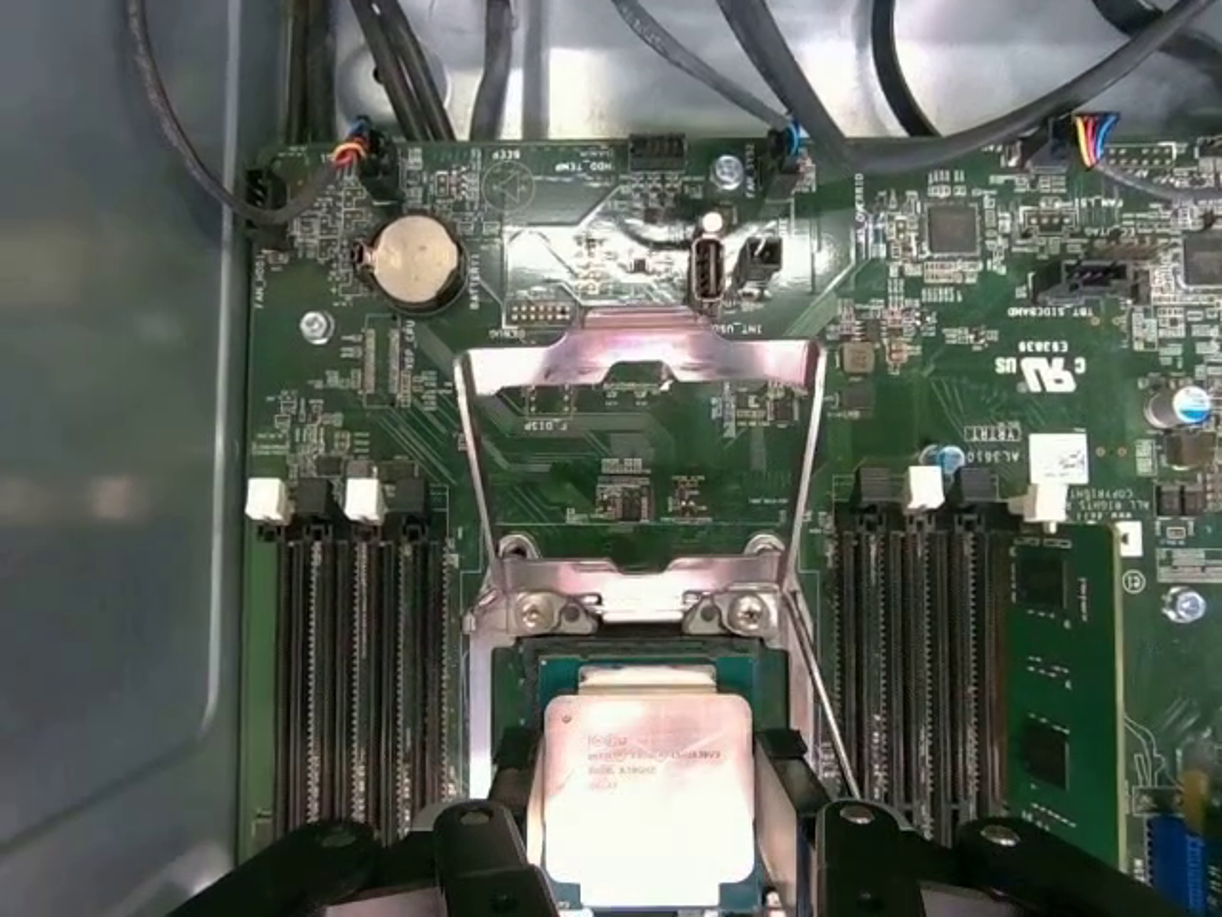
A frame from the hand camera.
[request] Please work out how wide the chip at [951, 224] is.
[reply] The width of the chip at [951, 224] is 1.2 centimeters.
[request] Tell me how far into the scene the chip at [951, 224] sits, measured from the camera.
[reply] Looking through the camera, the chip at [951, 224] is about 17.2 centimeters away.
